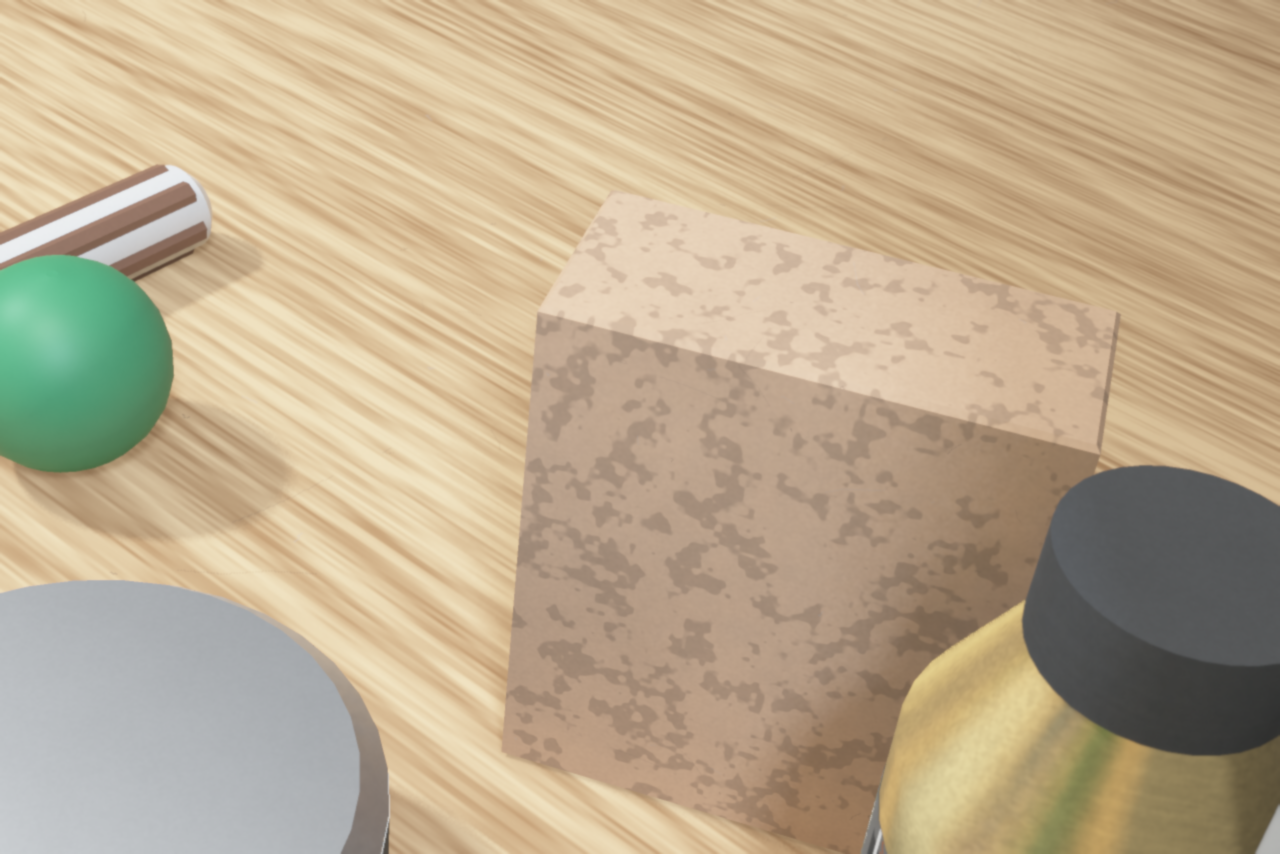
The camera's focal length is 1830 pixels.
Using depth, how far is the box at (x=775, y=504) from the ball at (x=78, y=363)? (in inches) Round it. 5 in.
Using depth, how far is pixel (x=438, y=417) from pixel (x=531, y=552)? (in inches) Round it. 4 in.
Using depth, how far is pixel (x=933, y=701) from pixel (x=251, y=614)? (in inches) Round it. 4 in.
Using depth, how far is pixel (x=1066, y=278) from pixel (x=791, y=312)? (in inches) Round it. 8 in.
